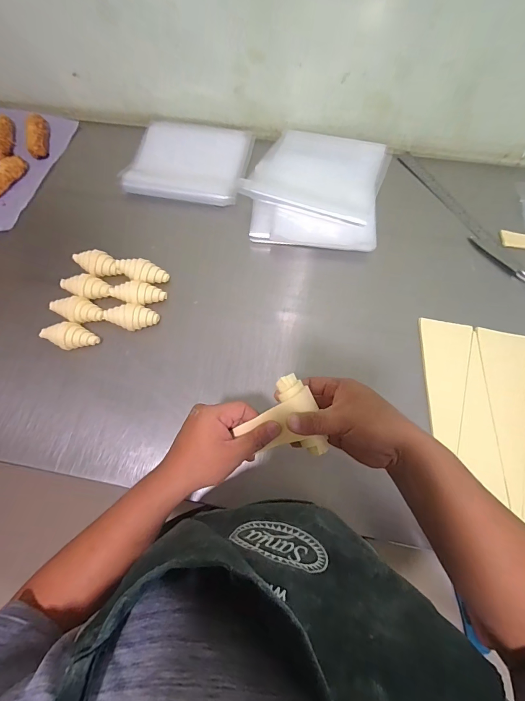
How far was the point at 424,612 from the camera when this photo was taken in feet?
0.830

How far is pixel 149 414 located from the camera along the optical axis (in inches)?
22.39

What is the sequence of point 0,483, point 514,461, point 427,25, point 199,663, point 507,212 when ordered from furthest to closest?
point 0,483
point 507,212
point 427,25
point 514,461
point 199,663

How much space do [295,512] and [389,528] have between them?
1.452 feet

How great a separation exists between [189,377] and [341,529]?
354 mm

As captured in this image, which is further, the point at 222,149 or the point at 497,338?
the point at 222,149

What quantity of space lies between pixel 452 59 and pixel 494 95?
0.376 ft

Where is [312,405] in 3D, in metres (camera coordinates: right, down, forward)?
(0.055, 0.060, 0.370)

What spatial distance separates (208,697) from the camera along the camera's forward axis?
0.599 ft

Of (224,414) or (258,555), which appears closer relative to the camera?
(258,555)

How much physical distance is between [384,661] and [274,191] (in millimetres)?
705

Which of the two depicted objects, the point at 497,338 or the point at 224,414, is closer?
the point at 224,414

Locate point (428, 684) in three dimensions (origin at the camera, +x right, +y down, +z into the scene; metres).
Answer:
(0.098, 0.197, 0.197)

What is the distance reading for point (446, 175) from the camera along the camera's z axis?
76.2 centimetres

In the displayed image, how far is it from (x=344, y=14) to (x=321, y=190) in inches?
10.79

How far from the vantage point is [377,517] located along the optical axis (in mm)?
688

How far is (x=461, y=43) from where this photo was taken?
59.7 centimetres

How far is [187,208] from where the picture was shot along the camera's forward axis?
728 mm

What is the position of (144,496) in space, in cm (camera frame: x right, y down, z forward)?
(-12.5, 15.4, 35.4)

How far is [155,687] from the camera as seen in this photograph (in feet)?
0.606

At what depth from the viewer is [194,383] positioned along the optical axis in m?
0.588

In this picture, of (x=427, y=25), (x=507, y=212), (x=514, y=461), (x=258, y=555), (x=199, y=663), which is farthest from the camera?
(x=507, y=212)

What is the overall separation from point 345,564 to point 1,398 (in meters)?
0.623
